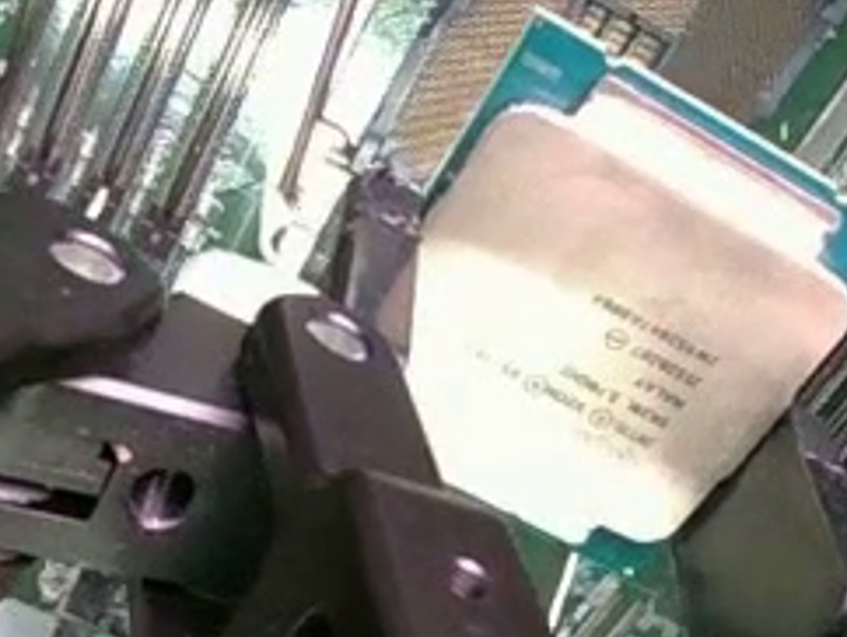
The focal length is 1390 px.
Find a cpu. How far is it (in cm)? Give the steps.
Position in the image: (649, 295)
Edges: (432, 200), (780, 416)
Size in the image = sqrt((780 - 432)^2 + (416 - 200)^2) = 410 px
Actual size: about 4.3 cm
Depth = focal length * actual size / size in the image = 1390 * 4.3 / 410 = 14.6 cm
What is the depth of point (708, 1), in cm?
19.6
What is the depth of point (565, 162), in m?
0.137
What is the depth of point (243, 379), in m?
0.111
